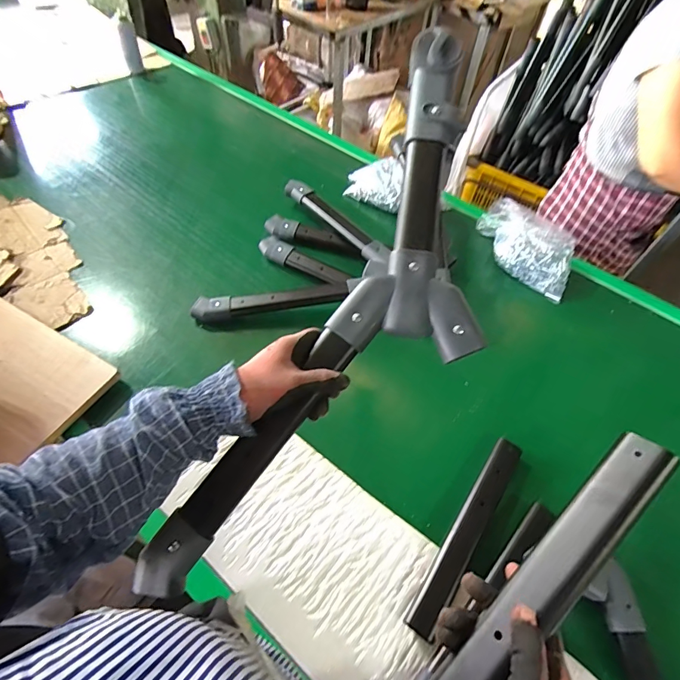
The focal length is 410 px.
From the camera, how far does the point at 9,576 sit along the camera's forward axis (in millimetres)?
295

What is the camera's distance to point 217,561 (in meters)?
0.59

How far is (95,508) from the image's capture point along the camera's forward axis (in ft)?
1.17

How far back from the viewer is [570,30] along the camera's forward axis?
141.4cm

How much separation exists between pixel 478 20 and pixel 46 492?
2843mm

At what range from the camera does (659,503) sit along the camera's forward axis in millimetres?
698

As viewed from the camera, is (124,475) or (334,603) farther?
(334,603)

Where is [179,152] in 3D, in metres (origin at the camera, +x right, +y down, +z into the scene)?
(-0.486, -0.567, 1.239)

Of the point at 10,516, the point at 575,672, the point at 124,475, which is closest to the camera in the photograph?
the point at 10,516

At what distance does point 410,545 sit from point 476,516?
112 mm

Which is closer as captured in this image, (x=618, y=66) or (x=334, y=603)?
(x=334, y=603)

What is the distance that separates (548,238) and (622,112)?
31.5 cm

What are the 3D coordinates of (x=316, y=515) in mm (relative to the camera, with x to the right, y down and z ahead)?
(-37, 276, 642)

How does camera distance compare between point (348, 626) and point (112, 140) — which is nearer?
point (348, 626)

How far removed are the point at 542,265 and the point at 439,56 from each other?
22.27 inches

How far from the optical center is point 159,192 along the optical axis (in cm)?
111.7

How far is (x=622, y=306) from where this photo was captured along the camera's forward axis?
3.097 feet

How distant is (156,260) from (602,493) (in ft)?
3.10

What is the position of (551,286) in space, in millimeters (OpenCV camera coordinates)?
(489, -124, 945)

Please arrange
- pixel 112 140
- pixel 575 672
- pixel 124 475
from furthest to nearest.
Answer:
1. pixel 112 140
2. pixel 575 672
3. pixel 124 475

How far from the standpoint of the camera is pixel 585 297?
958 mm

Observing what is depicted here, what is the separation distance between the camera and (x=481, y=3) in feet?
7.16

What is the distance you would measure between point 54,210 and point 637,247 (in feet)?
5.17
